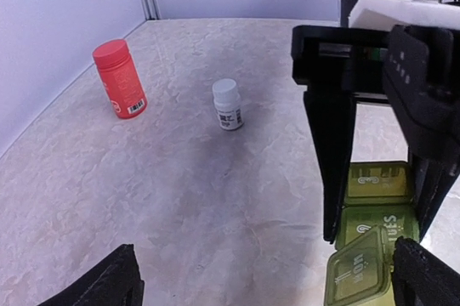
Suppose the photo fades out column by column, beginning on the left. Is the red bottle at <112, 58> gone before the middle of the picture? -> yes
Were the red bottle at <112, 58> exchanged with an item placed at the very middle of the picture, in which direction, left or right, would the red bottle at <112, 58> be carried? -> right
